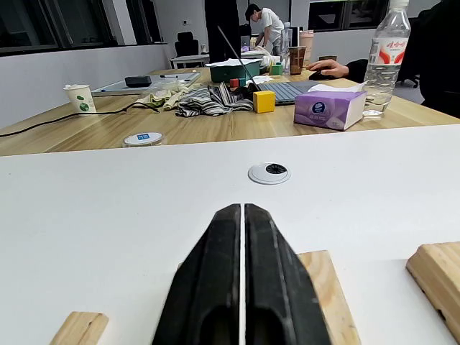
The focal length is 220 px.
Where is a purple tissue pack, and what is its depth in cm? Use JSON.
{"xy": [328, 109], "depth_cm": 43.5}
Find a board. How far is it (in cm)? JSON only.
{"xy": [433, 266], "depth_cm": 14.8}
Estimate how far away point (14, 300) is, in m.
0.174
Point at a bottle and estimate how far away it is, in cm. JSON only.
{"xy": [390, 39], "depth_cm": 42.0}
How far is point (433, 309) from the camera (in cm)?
14.7
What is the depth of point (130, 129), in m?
0.528
